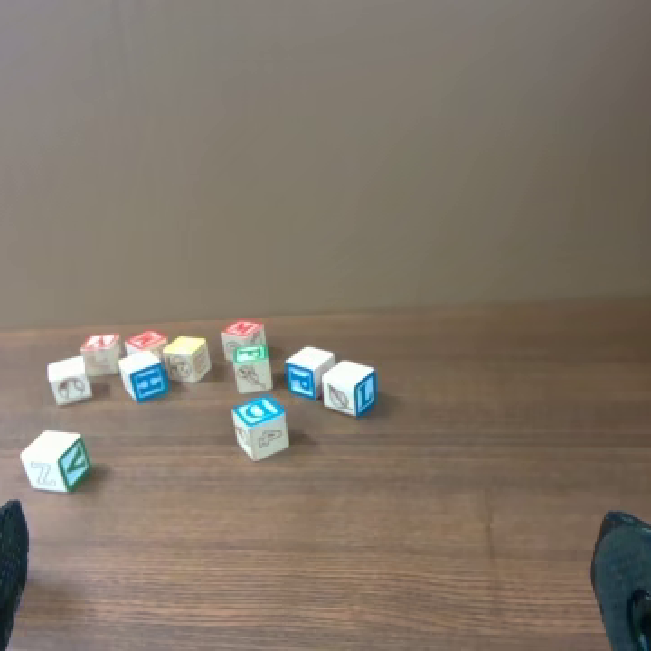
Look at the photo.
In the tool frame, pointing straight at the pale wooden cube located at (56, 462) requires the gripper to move down.
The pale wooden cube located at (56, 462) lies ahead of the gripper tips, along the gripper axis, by 25 cm.
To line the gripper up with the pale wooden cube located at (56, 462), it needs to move 17 cm left.
